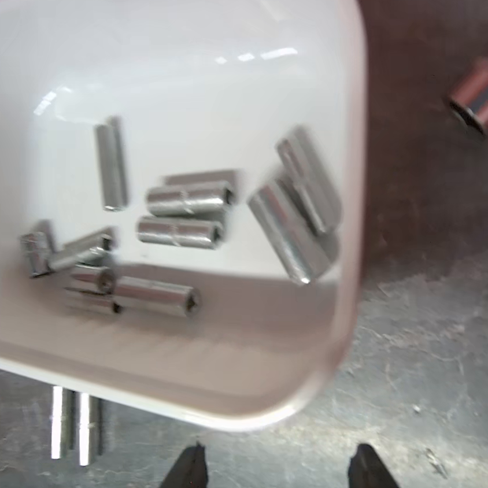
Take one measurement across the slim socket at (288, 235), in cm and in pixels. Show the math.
Real size ≈ 4.6 cm
Edge pixels: (259, 189), (316, 278)
Size in the image = sqrt((316 - 259)^2 + (278 - 189)^2) = 106 px
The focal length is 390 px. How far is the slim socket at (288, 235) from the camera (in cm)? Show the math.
Distance from the camera = focal length * real size / size in the image = 390 * 4.6 / 106 = 16.9 cm
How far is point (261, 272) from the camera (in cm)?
20.1
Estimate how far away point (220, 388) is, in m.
0.16
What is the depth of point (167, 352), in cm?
19.6
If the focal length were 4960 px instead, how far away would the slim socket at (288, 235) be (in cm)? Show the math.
Distance from the camera = focal length * real size / size in the image = 4960 * 4.6 / 106 = 215.2 cm
